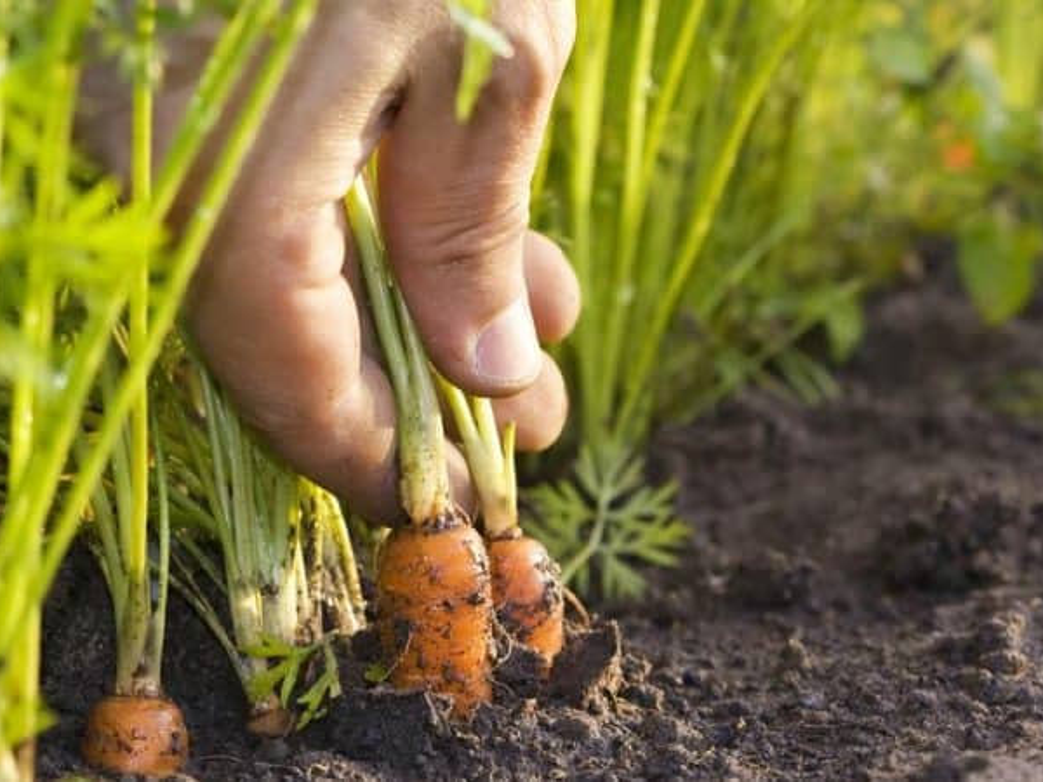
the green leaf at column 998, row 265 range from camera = 95.5 centimeters
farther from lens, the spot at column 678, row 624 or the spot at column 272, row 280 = the spot at column 678, row 624
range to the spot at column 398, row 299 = 63.6 centimeters
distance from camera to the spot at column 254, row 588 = 63.5 centimeters
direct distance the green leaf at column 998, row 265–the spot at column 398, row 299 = 37.3 centimeters
